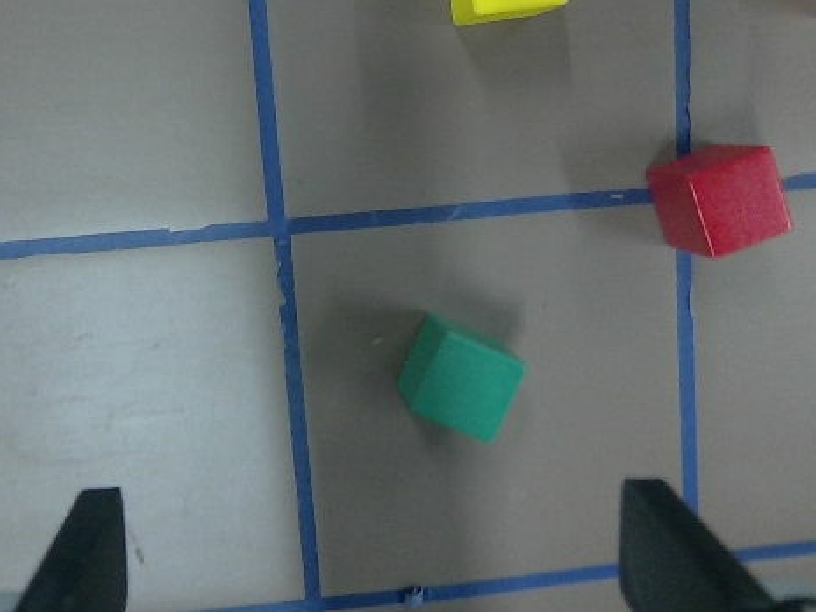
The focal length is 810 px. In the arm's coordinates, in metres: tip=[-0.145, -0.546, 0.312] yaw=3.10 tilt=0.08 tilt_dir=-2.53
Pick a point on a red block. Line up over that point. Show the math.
Red block: pixel (722, 206)
Where the gripper would land: (293, 275)
Gap right in the image: about 0.228 m
Gap up in the image: about 0.037 m
Image right, in the arm's axes = (cos(yaw), sin(yaw)) = (cos(3.10), sin(3.10)) = (-0.999, 0.042)
Image up, in the arm's axes = (-sin(yaw), cos(yaw)) = (-0.042, -0.999)
Move = gap right * image right + gap up * image up = 0.228 * (-0.999, 0.042) + 0.037 * (-0.042, -0.999) = (-0.229, -0.027) m
Goal = tip + move = (-0.145, -0.546) + (-0.229, -0.027) = (-0.374, -0.573) m
Length of the move = sqrt((-0.229)^2 + (-0.027)^2) = 0.231 m
Lined up before the move (within 0.02 m)? 0.231 >= 0.02, so no
